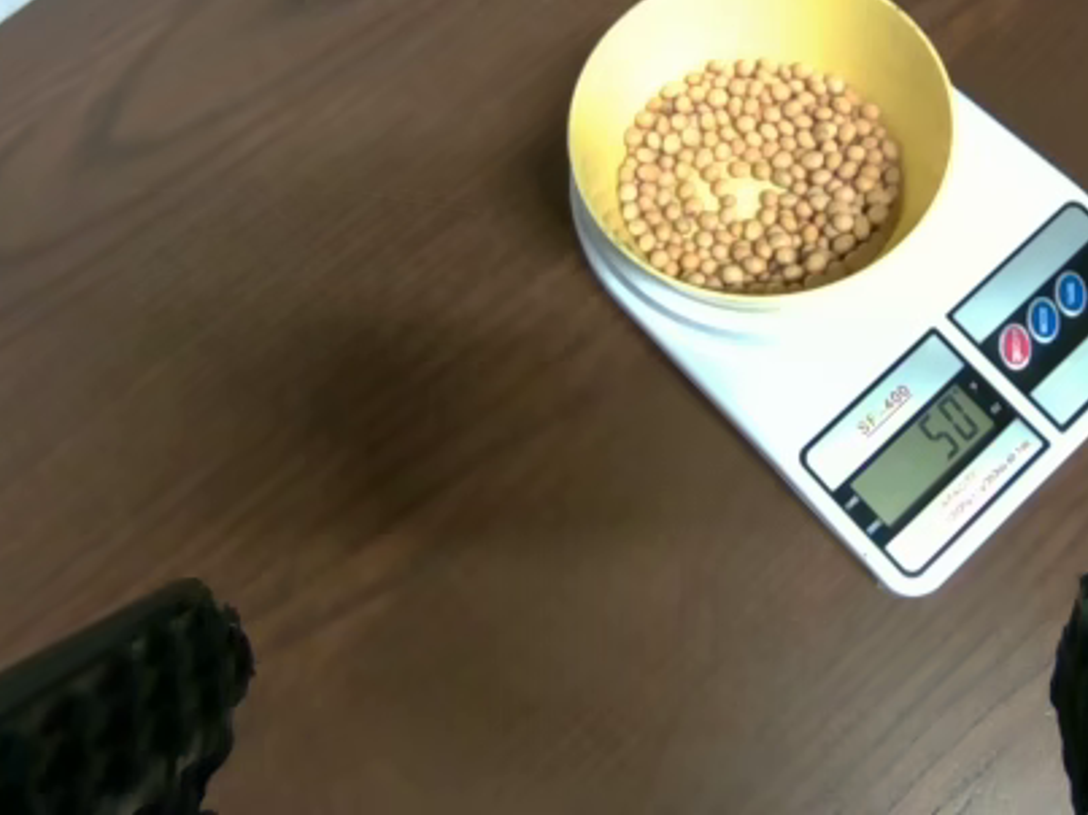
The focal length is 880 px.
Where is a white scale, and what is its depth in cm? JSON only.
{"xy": [916, 400], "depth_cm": 30.0}
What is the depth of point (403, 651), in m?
0.305
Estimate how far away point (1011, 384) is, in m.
0.301
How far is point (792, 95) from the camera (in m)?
0.315
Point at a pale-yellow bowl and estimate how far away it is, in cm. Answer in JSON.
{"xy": [762, 9], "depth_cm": 31.0}
